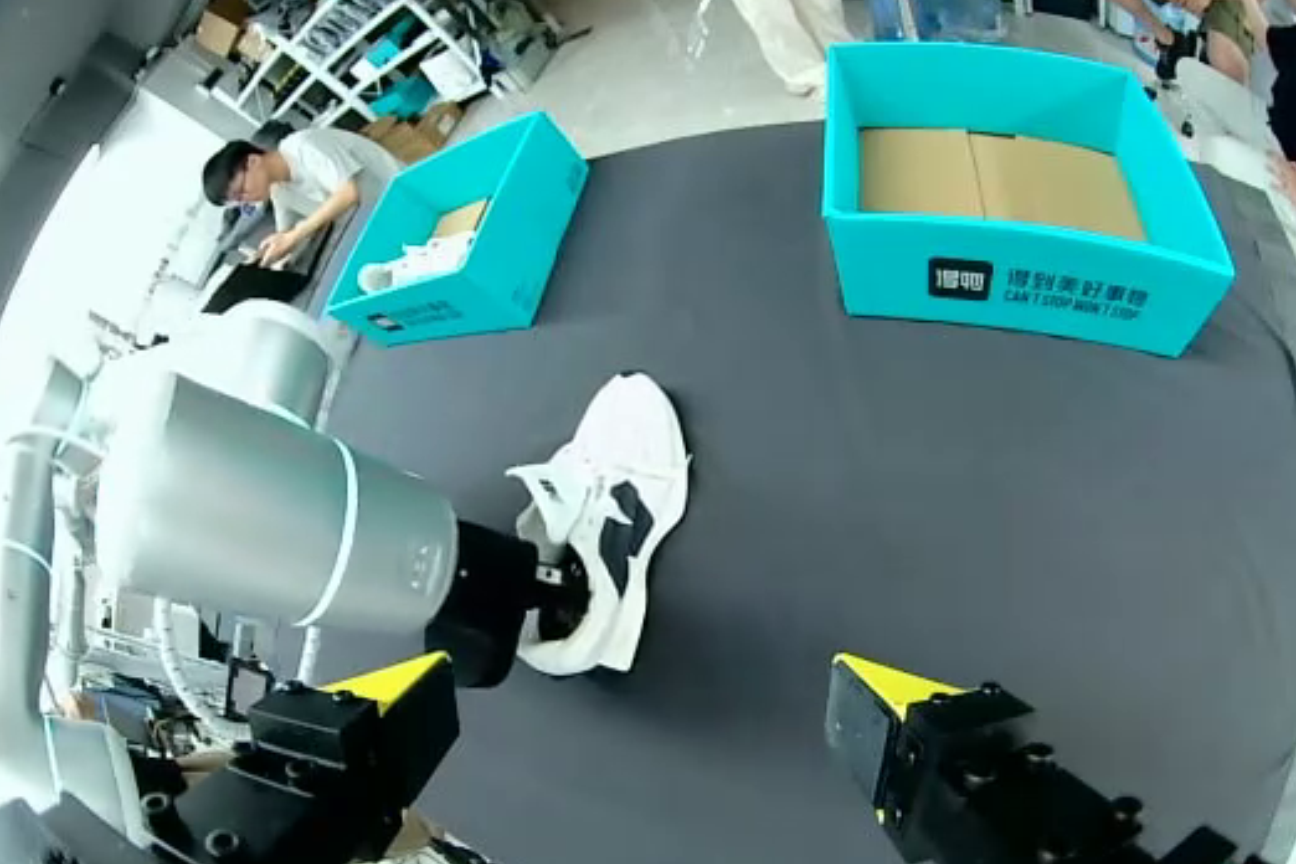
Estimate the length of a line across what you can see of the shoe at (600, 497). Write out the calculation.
Actual size: about 26.0 cm
Edge pixels: (596, 394), (608, 667)
Size in the image = sqrt((608 - 596)^2 + (667 - 394)^2) = 273 px
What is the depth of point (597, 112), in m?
2.15
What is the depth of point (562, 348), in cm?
62.1
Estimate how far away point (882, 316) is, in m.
0.45
